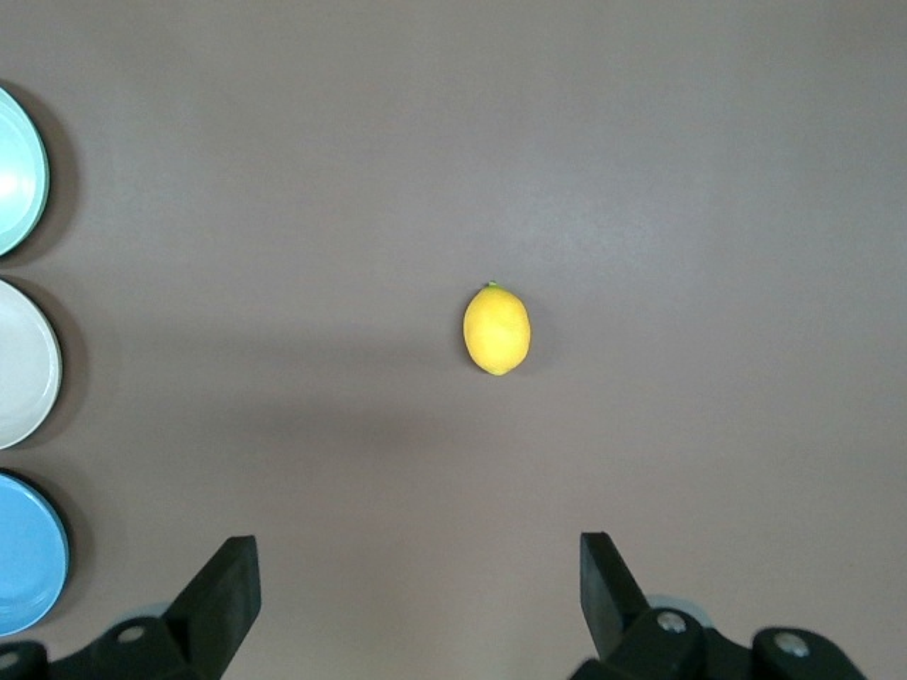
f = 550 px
Operator: The lemon — left of the gripper or not? Reply YES or NO.
Robot: NO.
Operator: What forward distance along the gripper's axis separates the fingertips from the lemon? Give it in centimetres. A rough figure will do.
Robot: 36
Operator: How far above or below the gripper's pointing line is the lemon in the wrist camera image? Give it in centimetres. A rough figure will do. Positive means down.
Robot: -3
